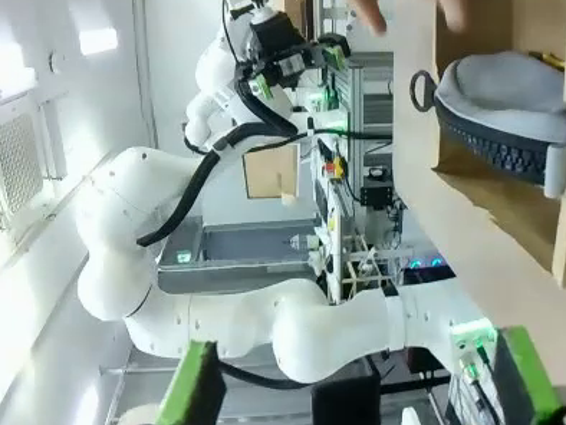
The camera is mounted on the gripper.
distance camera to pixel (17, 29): 2.7 m
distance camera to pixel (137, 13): 5.3 m
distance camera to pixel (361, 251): 2.4 m
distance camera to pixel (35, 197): 3.0 m
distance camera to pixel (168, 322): 0.9 m
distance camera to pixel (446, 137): 0.5 m
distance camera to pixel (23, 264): 2.7 m
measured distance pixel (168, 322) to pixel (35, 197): 2.5 m
